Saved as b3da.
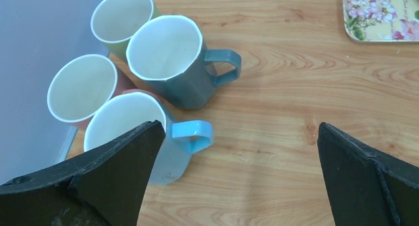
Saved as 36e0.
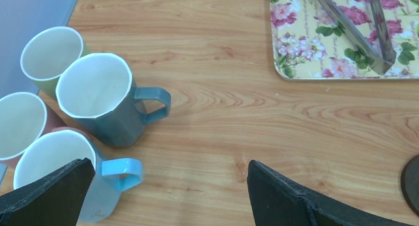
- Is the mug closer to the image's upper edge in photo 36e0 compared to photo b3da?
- No.
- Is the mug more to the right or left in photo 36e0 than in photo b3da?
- Left.
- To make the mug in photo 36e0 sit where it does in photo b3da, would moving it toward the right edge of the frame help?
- Yes.
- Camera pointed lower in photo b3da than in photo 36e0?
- Yes.
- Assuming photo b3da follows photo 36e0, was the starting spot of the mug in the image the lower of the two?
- Yes.
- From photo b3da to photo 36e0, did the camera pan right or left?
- Right.
